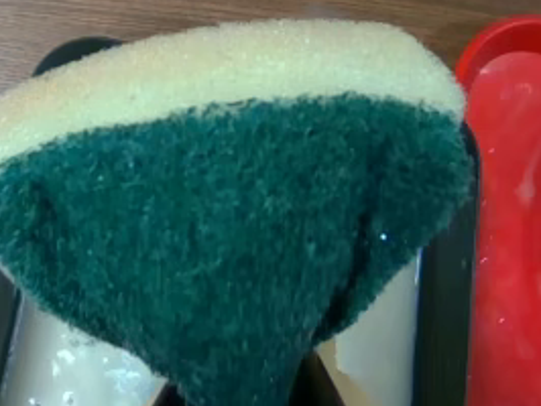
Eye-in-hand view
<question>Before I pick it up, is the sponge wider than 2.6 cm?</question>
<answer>yep</answer>
